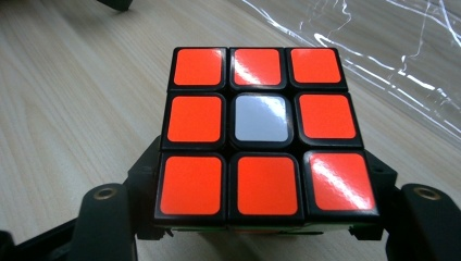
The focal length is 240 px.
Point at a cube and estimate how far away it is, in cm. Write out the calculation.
Pixel: (260, 135)
Edges: (234, 121), (291, 121)
Size in the image = 291 − 234 = 57 px
Physical size ≈ 1.7 cm
Depth = focal length × physical size / size in the image = 240 × 1.7 / 57 = 7.2 cm
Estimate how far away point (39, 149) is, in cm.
13.2
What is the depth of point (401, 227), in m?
0.063
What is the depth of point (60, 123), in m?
0.139
